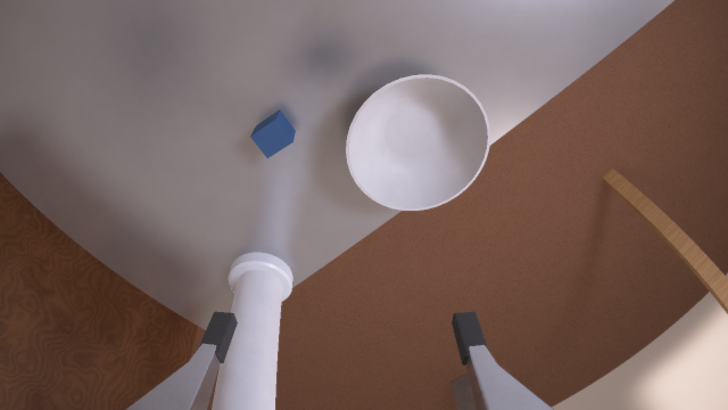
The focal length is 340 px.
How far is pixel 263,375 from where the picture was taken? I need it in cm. 29.8 cm
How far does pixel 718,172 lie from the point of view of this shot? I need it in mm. 1409 mm
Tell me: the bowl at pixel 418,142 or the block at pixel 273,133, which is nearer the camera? the block
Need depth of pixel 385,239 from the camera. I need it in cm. 136.0 cm
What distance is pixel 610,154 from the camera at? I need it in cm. 124.0 cm
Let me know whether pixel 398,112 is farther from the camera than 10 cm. yes
